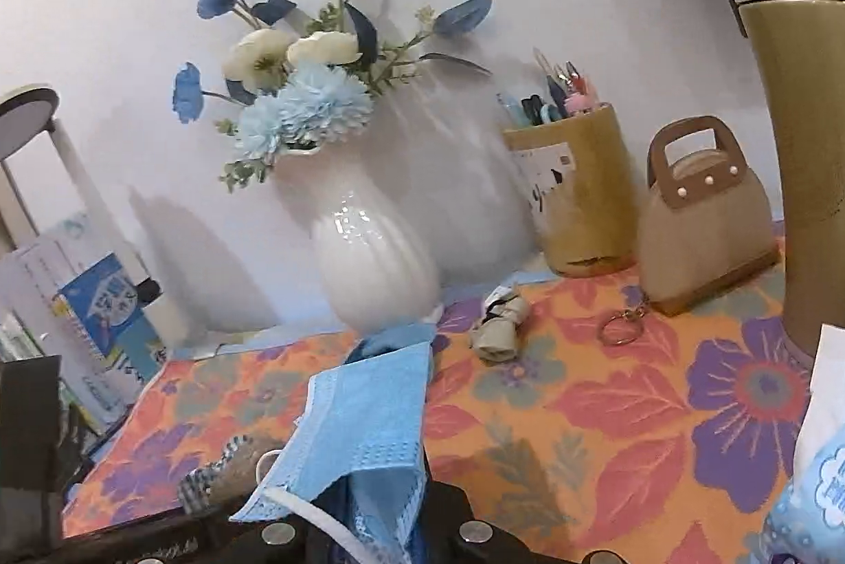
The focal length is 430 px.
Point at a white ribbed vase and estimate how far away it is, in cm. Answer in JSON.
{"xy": [381, 278], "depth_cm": 30.9}
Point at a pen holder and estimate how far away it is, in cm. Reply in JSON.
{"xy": [576, 166], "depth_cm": 25.2}
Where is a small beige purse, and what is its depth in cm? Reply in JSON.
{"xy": [705, 219], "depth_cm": 18.1}
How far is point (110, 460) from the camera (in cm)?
40.8
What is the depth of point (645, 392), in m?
0.179
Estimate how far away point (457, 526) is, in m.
0.081
